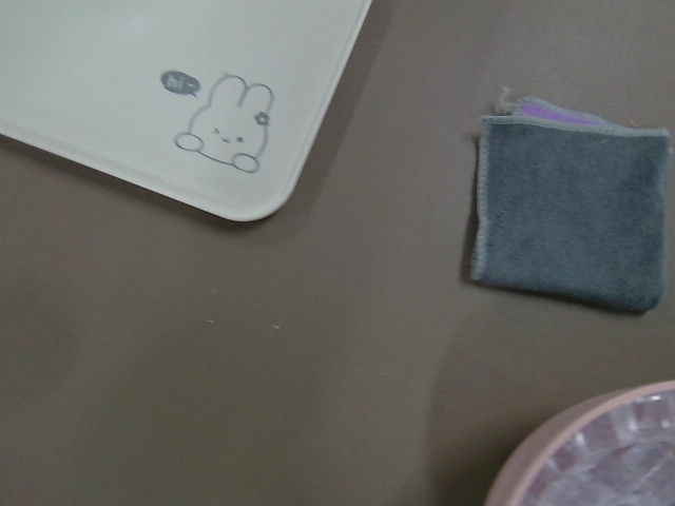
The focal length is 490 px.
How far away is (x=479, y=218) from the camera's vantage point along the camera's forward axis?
0.327 meters

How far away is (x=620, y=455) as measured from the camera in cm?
24.8

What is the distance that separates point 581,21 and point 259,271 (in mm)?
295

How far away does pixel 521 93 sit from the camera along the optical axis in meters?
0.344

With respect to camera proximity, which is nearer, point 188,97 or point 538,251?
point 538,251

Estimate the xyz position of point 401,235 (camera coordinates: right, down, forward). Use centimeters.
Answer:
(4.2, -1.1, 32.5)

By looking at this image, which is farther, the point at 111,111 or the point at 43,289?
the point at 111,111

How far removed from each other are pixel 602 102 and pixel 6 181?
1.354 feet

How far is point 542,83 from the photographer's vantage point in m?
0.346

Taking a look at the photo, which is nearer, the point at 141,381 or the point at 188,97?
the point at 141,381

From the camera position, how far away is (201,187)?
326 mm

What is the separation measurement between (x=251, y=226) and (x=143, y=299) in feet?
0.273

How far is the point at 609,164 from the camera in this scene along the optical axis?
0.328 metres

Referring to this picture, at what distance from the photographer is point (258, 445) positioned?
0.299 m

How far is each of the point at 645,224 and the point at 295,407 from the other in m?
0.254

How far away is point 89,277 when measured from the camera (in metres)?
0.314

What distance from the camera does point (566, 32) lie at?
1.161ft

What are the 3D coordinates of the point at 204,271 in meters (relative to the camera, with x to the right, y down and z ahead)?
(-0.088, 0.013, 0.317)

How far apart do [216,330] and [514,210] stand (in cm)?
20.8

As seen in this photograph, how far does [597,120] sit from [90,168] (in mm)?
345

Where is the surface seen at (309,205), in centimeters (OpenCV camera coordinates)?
(-2.0, -3.1, 32.7)
